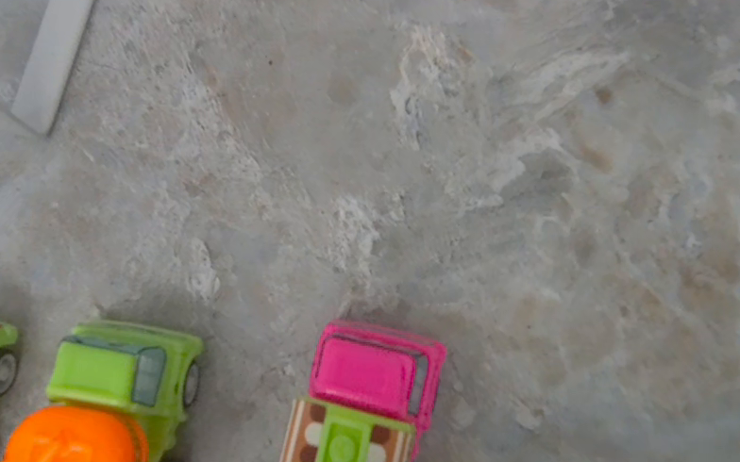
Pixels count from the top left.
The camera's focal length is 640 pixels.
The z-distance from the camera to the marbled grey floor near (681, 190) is 7 inches.
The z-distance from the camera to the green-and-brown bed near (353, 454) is 5 inches.
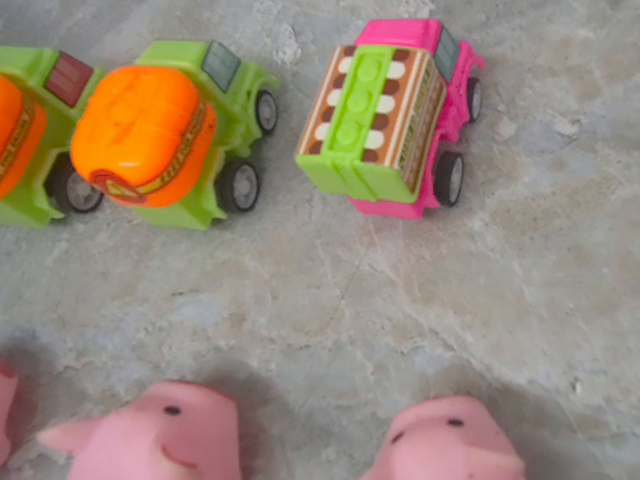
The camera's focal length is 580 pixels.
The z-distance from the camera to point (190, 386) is 5 inches.
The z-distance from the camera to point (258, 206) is 7 inches.
